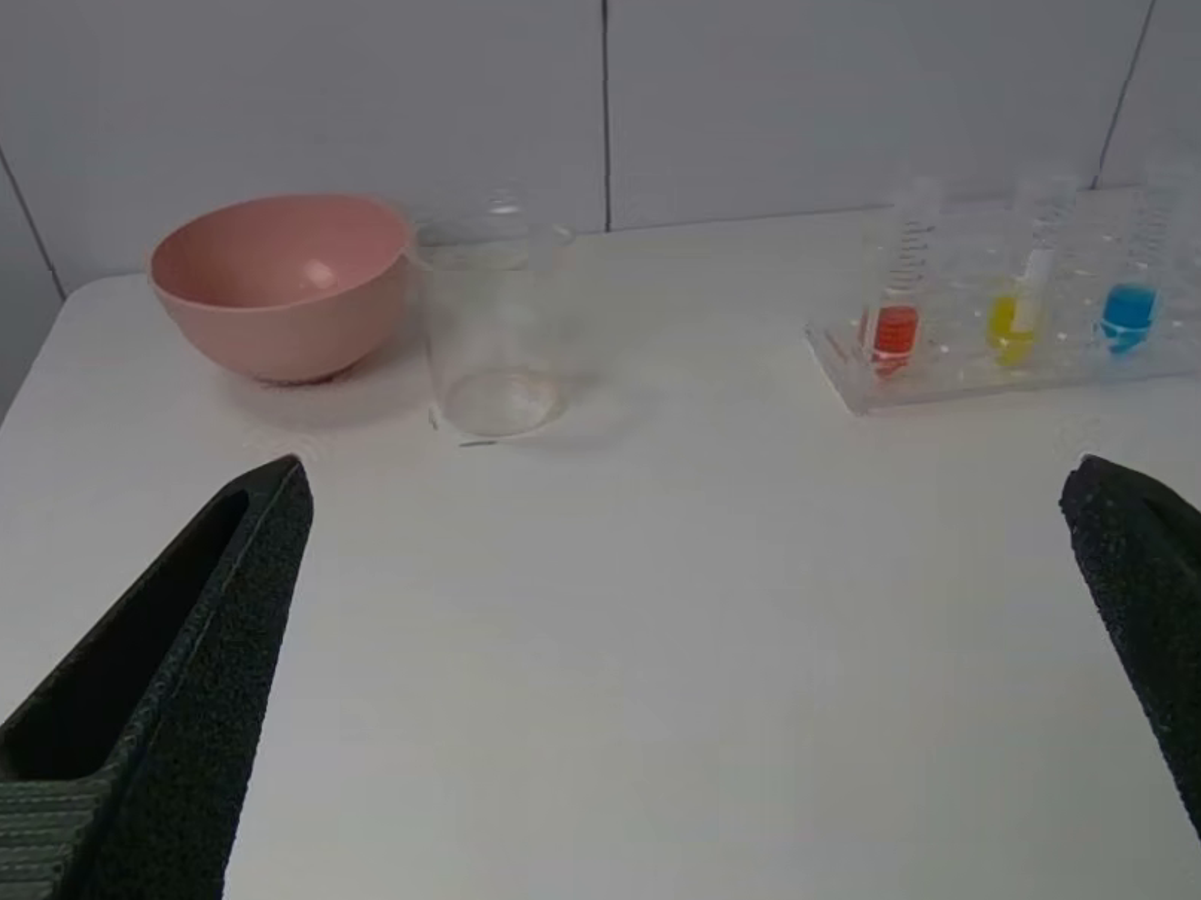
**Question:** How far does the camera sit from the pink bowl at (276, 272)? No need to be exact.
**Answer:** 61 cm

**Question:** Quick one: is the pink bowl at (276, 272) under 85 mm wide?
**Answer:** No

